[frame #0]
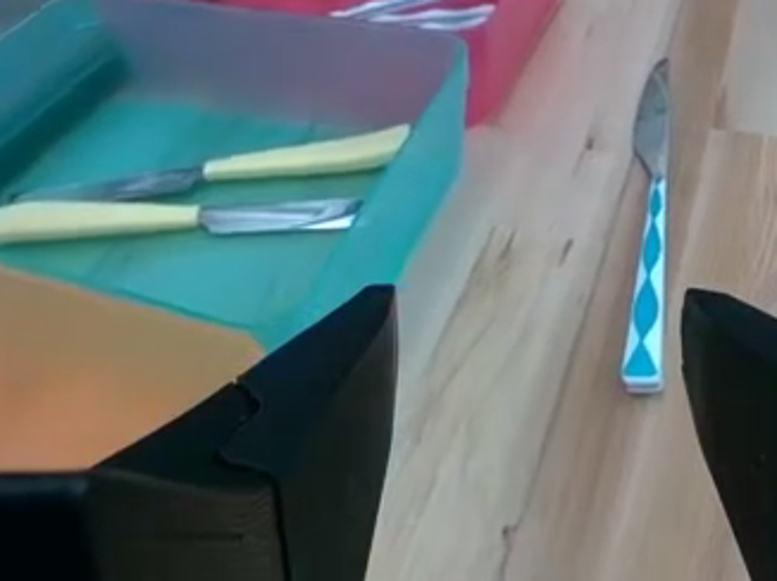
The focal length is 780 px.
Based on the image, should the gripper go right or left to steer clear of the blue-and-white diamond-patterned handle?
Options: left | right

left

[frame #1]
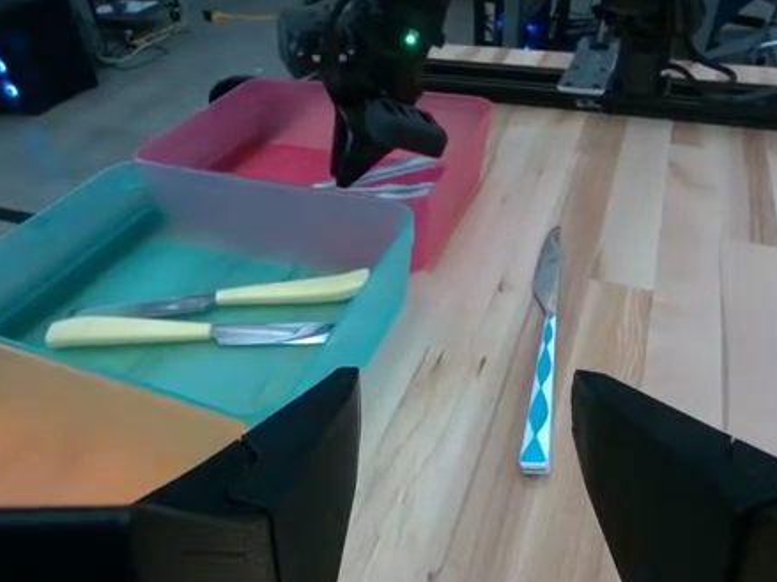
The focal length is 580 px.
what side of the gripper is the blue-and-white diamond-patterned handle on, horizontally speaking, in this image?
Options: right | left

right

